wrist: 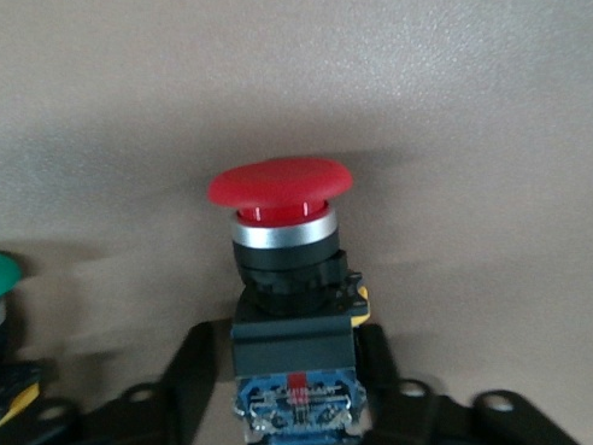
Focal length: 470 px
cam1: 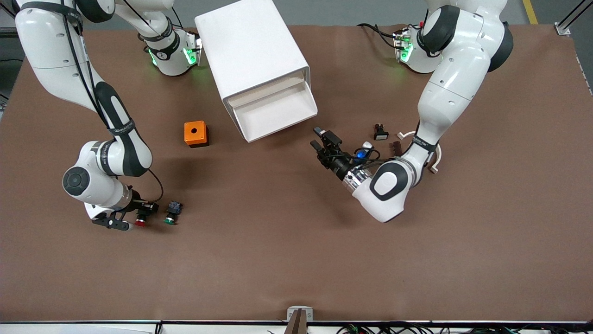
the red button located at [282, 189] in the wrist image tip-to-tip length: 0.038 meters
